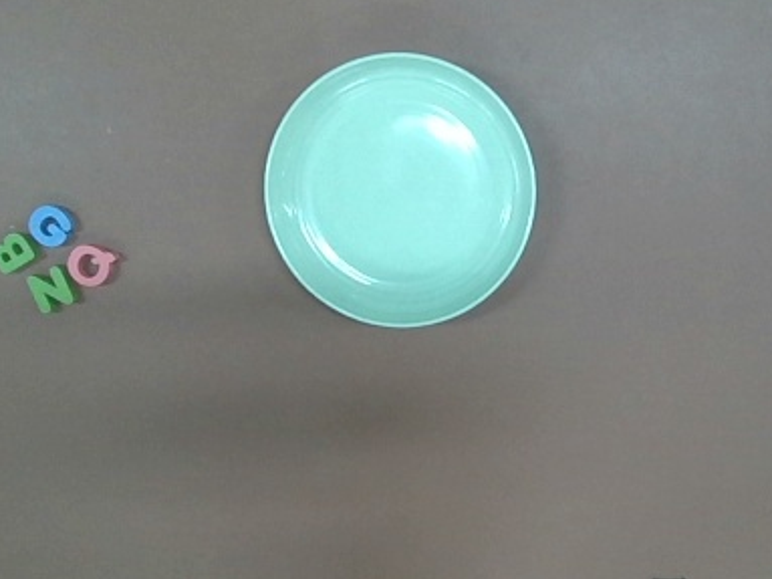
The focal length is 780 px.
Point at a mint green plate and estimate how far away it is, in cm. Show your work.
Location: (398, 166)
Endpoints: (400, 53), (400, 325)
Size in pixels = 325 - 53 = 272 px
Actual size ≈ 19.7 cm
Depth = focal length × actual size / size in pixels = 780 × 19.7 / 272 = 56.5 cm
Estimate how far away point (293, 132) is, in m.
0.568
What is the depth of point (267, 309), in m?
0.613
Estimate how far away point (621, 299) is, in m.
0.603
